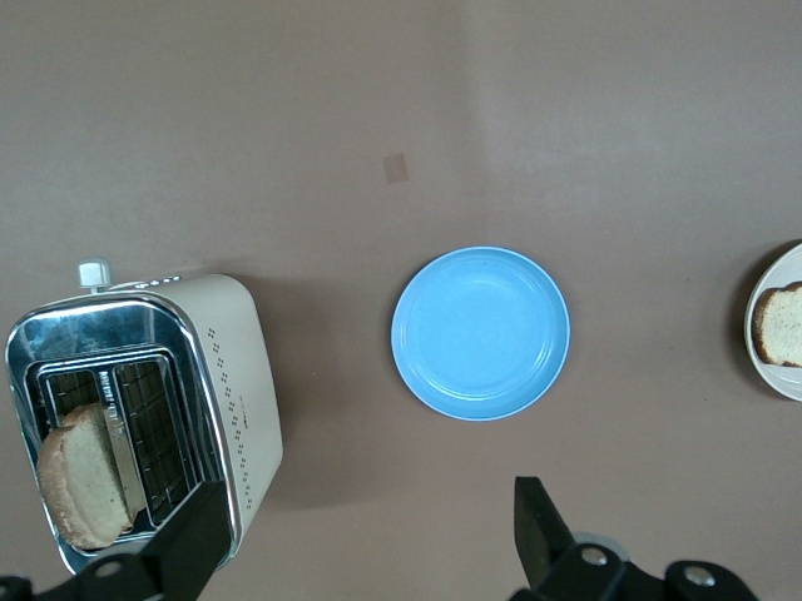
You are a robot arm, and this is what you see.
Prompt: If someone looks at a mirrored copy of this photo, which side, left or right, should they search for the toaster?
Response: right

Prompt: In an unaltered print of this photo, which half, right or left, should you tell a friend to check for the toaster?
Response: left

